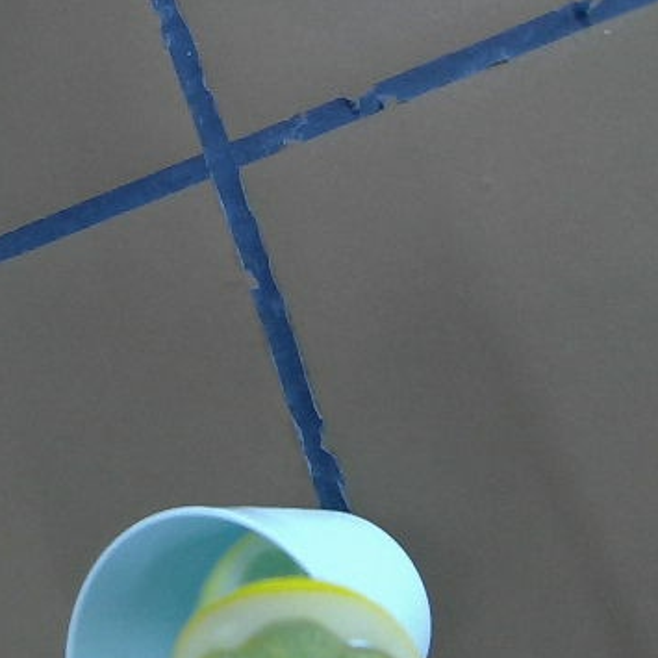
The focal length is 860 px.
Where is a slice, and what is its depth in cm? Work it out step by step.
Position in the image: (286, 642)
Edges: (178, 642), (412, 642)
Span in pixels = 412 − 178 = 234 px
Actual span ≈ 4.0 cm
Depth = focal length × actual span ÷ span in pixels = 860 × 4.0 ÷ 234 = 14.7 cm
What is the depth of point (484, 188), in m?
0.28
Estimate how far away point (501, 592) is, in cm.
25.8
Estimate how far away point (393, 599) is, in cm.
23.3
